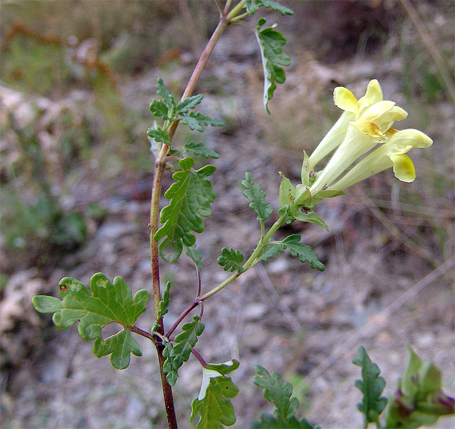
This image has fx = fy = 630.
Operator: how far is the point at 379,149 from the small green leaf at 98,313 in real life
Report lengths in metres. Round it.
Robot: Approx. 0.07 m
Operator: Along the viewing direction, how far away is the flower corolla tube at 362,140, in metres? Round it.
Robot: Approx. 0.14 m
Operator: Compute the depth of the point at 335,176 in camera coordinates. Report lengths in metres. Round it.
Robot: Approx. 0.14 m
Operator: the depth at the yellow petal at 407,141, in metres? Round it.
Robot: Approx. 0.14 m
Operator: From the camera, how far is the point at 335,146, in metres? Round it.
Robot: Approx. 0.15 m
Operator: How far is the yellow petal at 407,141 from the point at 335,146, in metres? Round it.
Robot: Approx. 0.02 m
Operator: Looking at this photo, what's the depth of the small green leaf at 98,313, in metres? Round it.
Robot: Approx. 0.13 m
